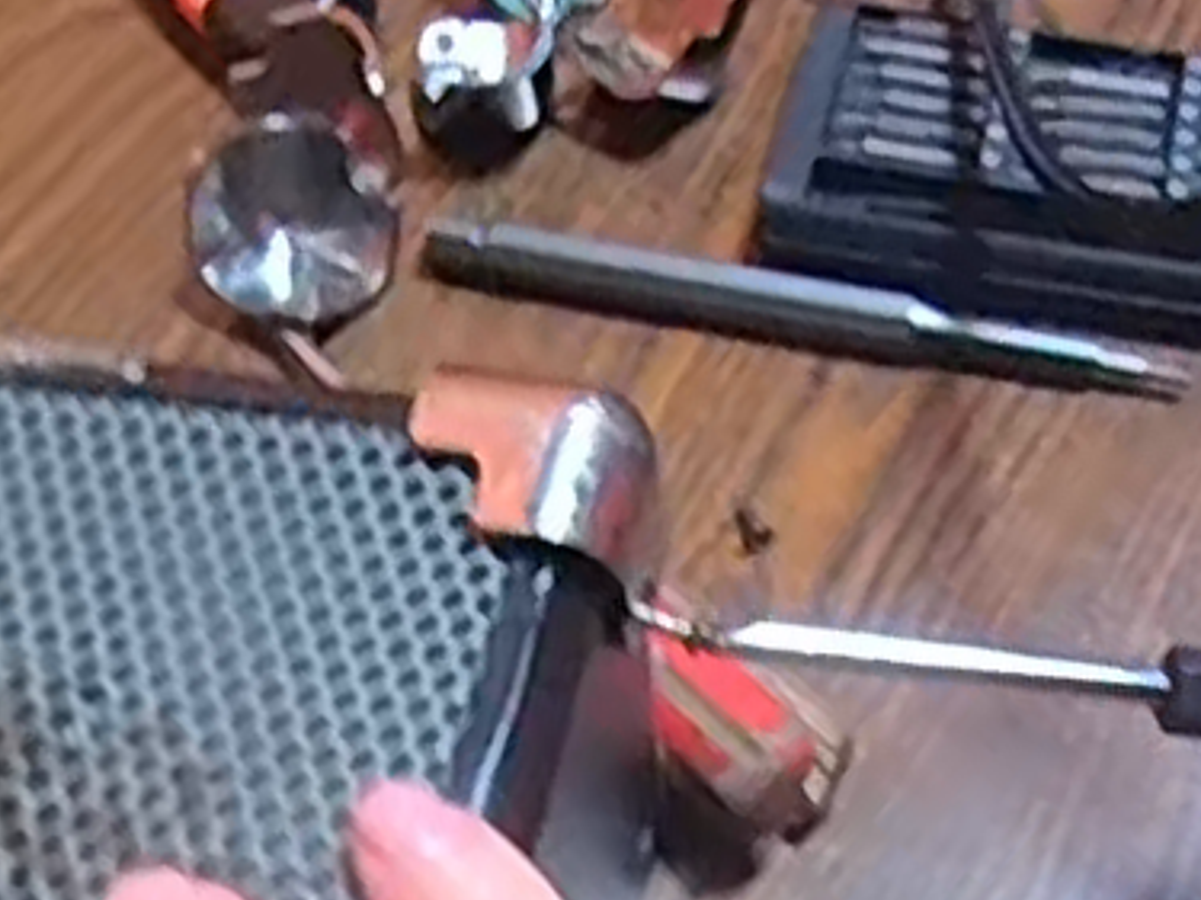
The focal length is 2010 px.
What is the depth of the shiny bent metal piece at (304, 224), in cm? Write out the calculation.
Edge pixels: (299, 116), (299, 330)
True span parallel to the image plane ≈ 3.8 cm
Apparent span = 330 - 116 = 214 px
Distance = focal length · true span / apparent span = 2010 · 3.8 / 214 = 35.7 cm
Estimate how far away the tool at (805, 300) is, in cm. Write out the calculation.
Edge pixels: (424, 247), (1185, 382)
True span parallel to the image plane ≈ 13.9 cm
Apparent span = √((1185 - 424)² + (382 - 247)²) = 773 px
Distance = focal length · true span / apparent span = 2010 · 13.9 / 773 = 36.1 cm
